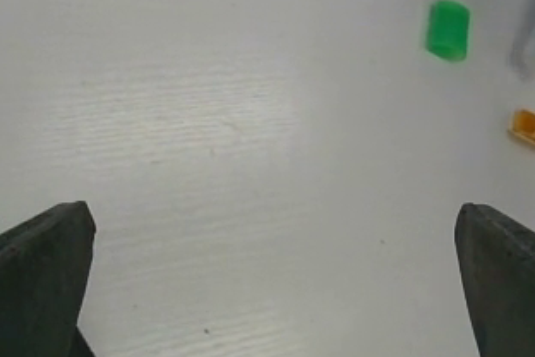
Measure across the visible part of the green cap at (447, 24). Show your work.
Physical size ≈ 3.5 cm
Endpoints: (445, 58), (449, 0)
Size in pixels = √((449 − 445)² + (58 − 0)²) = 58 px
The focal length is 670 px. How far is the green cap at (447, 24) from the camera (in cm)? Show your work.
Depth = focal length × physical size ÷ size in pixels = 670 × 3.5 ÷ 58 = 40.4 cm
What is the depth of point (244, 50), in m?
0.328
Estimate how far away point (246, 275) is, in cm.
31.5
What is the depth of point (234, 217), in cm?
31.5
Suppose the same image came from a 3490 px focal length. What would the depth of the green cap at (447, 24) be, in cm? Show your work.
Depth = focal length × physical size ÷ size in pixels = 3490 × 3.5 ÷ 58 = 210.6 cm
